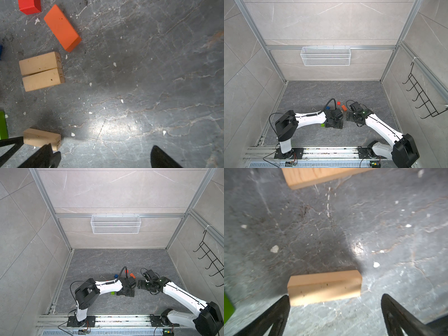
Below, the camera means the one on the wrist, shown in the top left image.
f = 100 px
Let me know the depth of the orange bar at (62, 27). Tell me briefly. From where the picture was taken, the orange bar at (62, 27) is about 15.7 cm away.
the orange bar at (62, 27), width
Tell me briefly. The orange bar at (62, 27) has a width of 3.0 cm.
